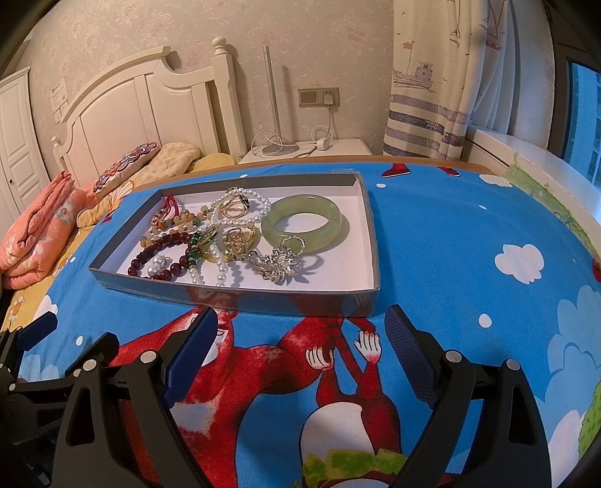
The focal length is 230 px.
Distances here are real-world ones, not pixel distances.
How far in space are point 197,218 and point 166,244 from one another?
0.162ft

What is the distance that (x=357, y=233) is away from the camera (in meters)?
0.221

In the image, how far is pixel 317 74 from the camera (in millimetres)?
772

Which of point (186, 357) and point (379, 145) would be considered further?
point (379, 145)

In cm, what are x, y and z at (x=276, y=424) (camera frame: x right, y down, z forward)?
(-1.5, 10.2, 10.5)

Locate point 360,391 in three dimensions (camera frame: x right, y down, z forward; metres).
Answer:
(0.035, 0.085, 0.116)

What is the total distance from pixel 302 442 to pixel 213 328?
0.269 feet

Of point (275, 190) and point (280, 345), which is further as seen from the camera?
point (275, 190)

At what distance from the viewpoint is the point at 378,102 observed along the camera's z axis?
826 millimetres

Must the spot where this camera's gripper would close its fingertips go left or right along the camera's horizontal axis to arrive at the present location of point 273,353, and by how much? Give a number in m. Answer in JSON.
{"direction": "left", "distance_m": 0.020}

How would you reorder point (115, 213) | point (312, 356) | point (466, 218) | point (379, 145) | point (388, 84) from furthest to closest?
point (379, 145), point (388, 84), point (115, 213), point (466, 218), point (312, 356)

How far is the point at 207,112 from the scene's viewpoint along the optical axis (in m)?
0.843

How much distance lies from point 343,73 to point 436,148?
0.512 metres

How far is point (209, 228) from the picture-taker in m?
0.221

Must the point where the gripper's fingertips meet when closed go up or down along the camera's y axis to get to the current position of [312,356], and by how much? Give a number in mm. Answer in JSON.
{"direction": "down", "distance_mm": 33}

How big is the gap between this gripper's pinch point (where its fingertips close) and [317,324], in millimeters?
32

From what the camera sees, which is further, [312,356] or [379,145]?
[379,145]

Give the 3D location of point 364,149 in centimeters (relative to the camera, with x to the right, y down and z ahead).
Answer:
(24.3, -38.3, 82.4)

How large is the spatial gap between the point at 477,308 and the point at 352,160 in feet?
1.022

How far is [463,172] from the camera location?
32.1cm

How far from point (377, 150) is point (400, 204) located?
0.855m

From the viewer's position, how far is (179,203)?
12.12 inches

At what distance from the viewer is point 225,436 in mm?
97

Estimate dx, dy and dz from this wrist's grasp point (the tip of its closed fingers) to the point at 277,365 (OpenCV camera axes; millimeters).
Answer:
(-17, 39, 5)

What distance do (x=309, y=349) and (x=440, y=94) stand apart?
2.489ft

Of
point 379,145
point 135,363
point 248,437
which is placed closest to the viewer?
point 135,363

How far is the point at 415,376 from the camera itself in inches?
2.89
